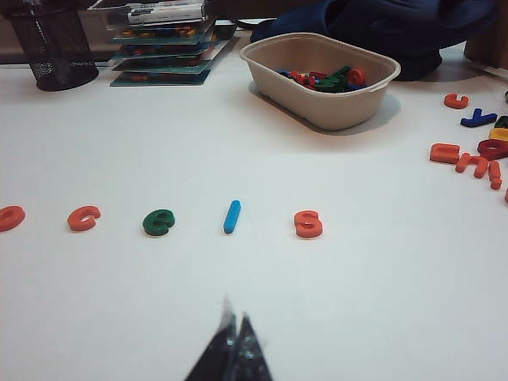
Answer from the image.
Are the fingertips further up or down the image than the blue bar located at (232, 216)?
Down.

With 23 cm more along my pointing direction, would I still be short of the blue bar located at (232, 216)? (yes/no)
No.

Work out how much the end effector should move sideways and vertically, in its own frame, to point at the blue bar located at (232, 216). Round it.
Left: 1 in, down: 4 in.

